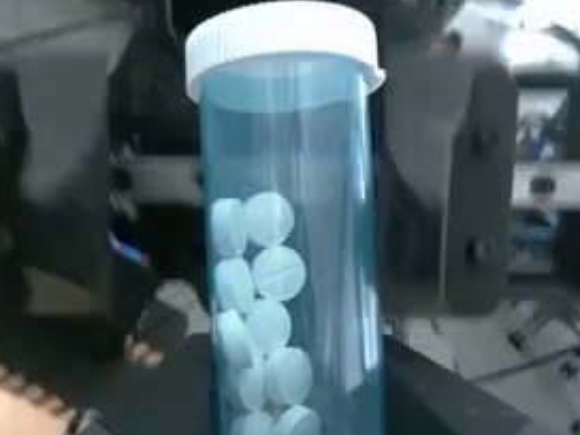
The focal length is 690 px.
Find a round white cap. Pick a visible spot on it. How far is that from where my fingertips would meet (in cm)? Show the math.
Where the fingertips would meet: pixel (295, 368), depth ≈ 11.0 cm
Round white cap: pixel (252, 30), depth ≈ 8.9 cm
Ahead = object depth - fingertip depth = 8.9 - 11.0 = -2.1 cm
Right of the fingertips ≈ -0.7 cm
Down from the fingertips ≈ -4.7 cm
Straight-line distance = √(ahead² + right² + down²) = √((-2.1)² + (-0.7)² + (-4.7)²) = 5.2 cm
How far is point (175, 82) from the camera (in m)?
0.18
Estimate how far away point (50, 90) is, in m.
0.15
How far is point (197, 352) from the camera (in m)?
0.10
